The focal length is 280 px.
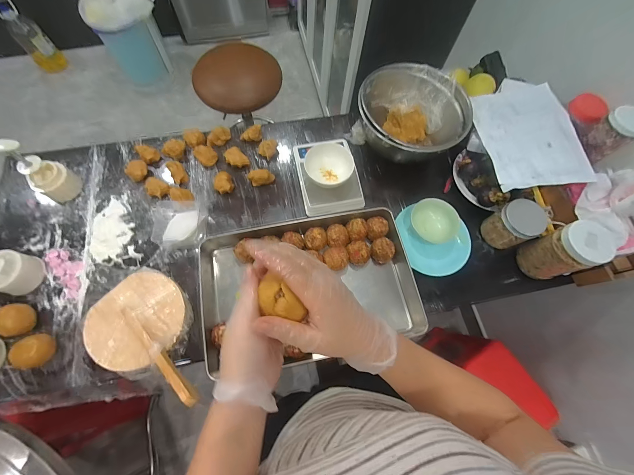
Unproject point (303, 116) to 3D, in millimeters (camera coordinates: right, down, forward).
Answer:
(-87, -794, 1805)

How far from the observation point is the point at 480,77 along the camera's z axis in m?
0.753

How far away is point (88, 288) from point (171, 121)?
137.4 centimetres

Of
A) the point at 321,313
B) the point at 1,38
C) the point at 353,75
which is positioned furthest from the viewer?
the point at 1,38

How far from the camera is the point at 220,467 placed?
25.0 centimetres

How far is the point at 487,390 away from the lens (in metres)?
0.325

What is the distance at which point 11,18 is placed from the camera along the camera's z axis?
1498 millimetres

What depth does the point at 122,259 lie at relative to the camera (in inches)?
24.91

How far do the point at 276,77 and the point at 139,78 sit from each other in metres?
1.124

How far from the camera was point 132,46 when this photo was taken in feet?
5.067

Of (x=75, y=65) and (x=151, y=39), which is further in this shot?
(x=75, y=65)

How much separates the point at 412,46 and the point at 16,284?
1.489 metres

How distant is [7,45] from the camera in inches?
68.57

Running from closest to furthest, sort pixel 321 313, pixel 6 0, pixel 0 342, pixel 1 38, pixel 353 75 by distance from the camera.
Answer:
pixel 321 313 < pixel 0 342 < pixel 353 75 < pixel 6 0 < pixel 1 38

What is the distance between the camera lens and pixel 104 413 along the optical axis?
1.181 meters

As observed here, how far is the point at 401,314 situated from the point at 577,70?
0.772m

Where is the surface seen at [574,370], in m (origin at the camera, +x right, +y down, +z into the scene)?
(0.787, 0.408, 0.842)

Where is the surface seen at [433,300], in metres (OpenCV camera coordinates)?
(0.265, 0.144, 0.626)

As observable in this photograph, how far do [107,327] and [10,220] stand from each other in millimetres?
396

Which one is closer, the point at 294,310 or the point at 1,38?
the point at 294,310

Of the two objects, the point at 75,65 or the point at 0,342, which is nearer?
the point at 0,342

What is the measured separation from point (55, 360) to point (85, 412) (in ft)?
2.815

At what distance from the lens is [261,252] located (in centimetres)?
26.2
